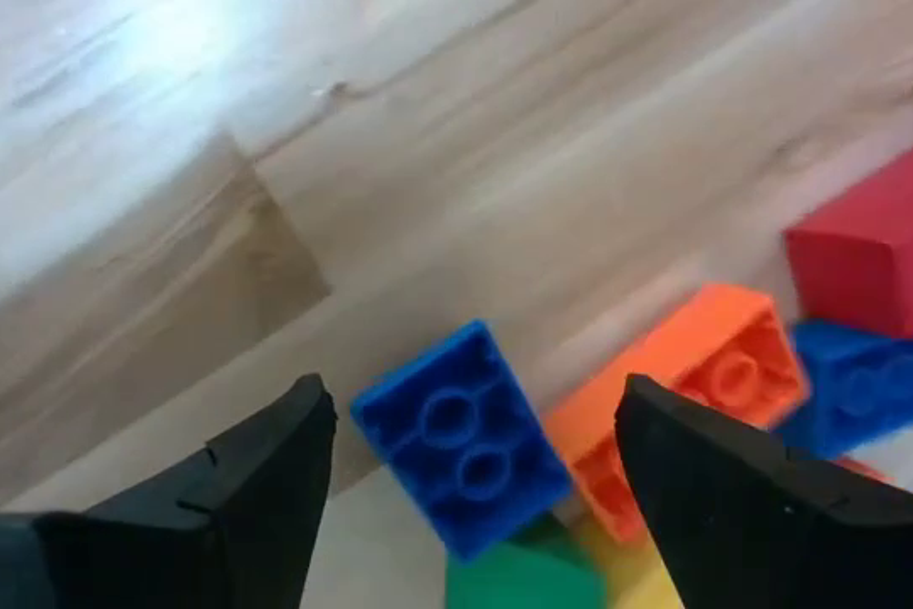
Relative to the orange two-by-four block at pixel x=716, y=354, is the camera's pointing error a rightward one?
No
If every pixel's x were replaced by width minus x, which side would the orange two-by-four block at pixel x=716, y=354 land on, left or right?
Left
